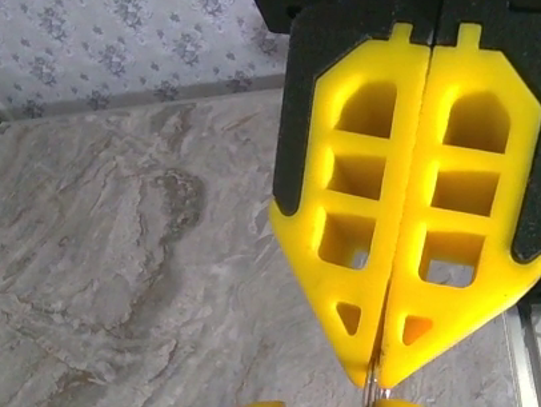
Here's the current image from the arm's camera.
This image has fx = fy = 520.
Q: Report the depth value at the point at <295, 216>. Measure in m. Use a full sentence.
A: The estimated depth of the point at <295, 216> from the camera is 0.098 m.
Q: I'd like the distance from the camera to the point at <533, 83>. Measure in m. Use a full sentence.
A: The point at <533, 83> appears at a camera distance of 0.082 m.
Q: Is the point at <308, 15> nearer the camera than the point at <135, 386>, or is it the reverse? Use a full sentence.
A: Weighing the point at <308, 15> against the point at <135, 386> for camera distance, the nearer is the point at <308, 15>.
Q: For this image, determine the depth of the point at <295, 267>. Measure in m. Use a full sentence.
A: From the viewpoint of this photo, the point at <295, 267> is 0.099 m away.
Q: What's the z-distance of the point at <491, 284> from the camera in m? Use a full sentence.
A: The range from the camera to the point at <491, 284> is 0.085 m.
